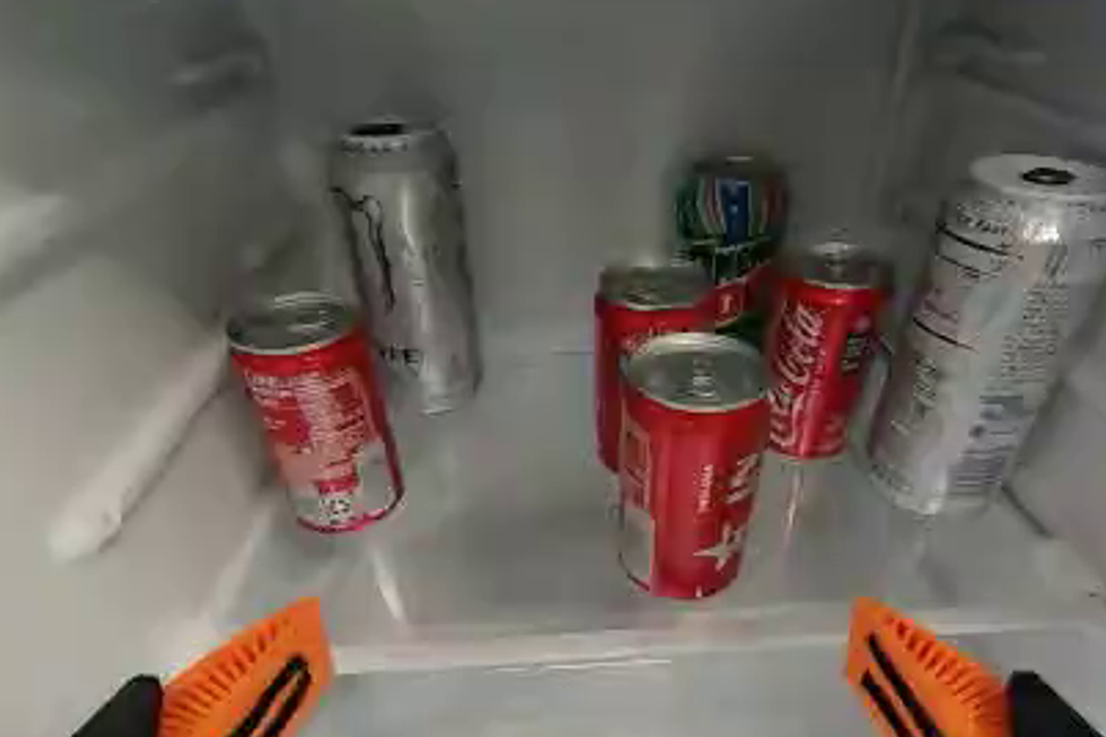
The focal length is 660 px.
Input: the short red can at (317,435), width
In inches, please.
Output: 2.0
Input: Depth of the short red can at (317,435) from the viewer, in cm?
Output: 28.4
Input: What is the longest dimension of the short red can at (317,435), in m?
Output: 0.109
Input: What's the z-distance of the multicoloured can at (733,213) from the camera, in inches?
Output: 14.9
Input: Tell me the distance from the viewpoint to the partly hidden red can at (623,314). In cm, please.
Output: 29.6
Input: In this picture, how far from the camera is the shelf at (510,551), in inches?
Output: 12.9
